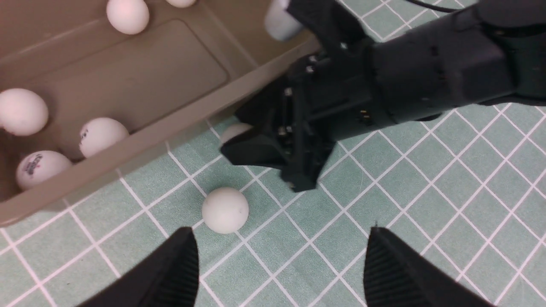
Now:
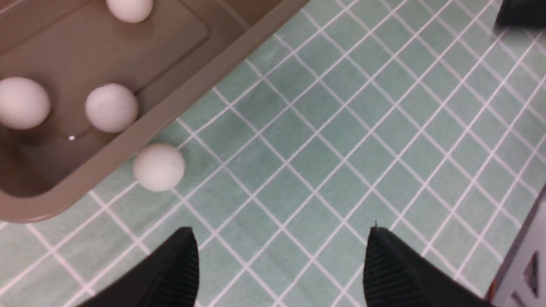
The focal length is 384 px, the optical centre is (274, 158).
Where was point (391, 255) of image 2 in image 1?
on the gripper
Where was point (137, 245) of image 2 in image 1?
out of view
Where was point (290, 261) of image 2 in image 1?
out of view
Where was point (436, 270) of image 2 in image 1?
on the gripper
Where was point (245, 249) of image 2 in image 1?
out of view
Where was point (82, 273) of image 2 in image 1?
out of view
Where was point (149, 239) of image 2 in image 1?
out of view
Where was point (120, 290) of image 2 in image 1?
on the gripper
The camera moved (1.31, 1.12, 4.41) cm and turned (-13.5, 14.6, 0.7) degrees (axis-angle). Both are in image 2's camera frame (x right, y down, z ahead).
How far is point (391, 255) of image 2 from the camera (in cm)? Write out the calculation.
Match in image 1: it moves with the camera, so can't triangulate
Depth ≈ 9.6 cm
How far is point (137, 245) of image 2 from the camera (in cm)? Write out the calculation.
Match in image 1: out of view, so can't triangulate
Depth ≈ 27.9 cm
